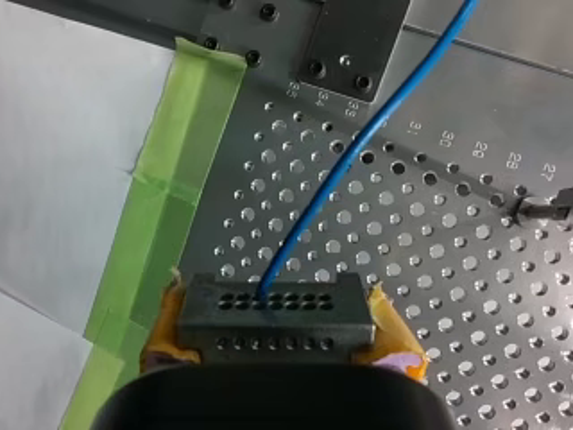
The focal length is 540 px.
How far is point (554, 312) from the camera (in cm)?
31.6
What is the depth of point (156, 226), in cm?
36.8
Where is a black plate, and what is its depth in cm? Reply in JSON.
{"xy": [351, 40], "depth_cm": 33.3}
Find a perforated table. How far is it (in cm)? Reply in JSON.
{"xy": [443, 296], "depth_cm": 32.9}
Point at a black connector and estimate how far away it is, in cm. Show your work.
Position in the image: (276, 310)
Opposite edges: (179, 317), (371, 317)
Size in pixels = 371 - 179 = 192 px
True size ≈ 4.1 cm
Distance = focal length × true size / size in pixels = 540 × 4.1 / 192 = 11.5 cm
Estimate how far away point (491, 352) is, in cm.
32.5
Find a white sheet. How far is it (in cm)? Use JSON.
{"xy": [0, 180], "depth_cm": 39.8}
